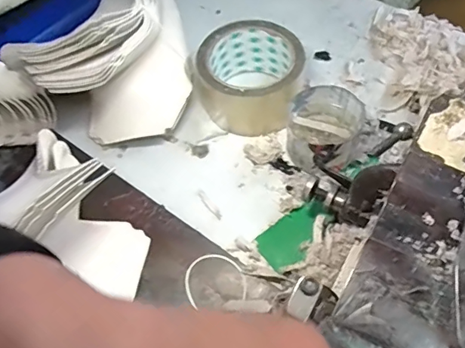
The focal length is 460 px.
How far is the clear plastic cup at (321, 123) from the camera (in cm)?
43.2
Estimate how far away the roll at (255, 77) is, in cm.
45.6
